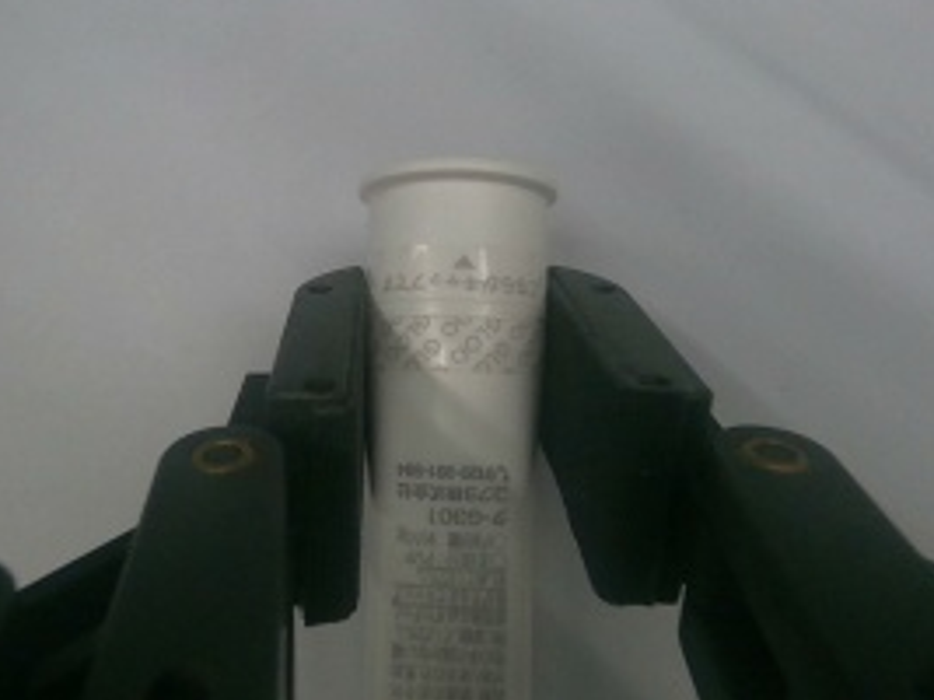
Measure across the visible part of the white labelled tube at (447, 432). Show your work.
Real size: about 1.7 cm
Edge pixels: (376, 432), (529, 432)
Size in the image = 529 - 376 = 153 px
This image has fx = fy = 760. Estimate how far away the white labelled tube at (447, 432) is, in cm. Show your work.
Depth = focal length * real size / size in the image = 760 * 1.7 / 153 = 8.4 cm
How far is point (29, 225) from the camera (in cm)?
13.1
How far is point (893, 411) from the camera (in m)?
0.111
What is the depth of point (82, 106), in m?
0.137
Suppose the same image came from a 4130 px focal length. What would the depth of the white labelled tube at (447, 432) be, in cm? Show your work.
Depth = focal length * real size / size in the image = 4130 * 1.7 / 153 = 45.9 cm
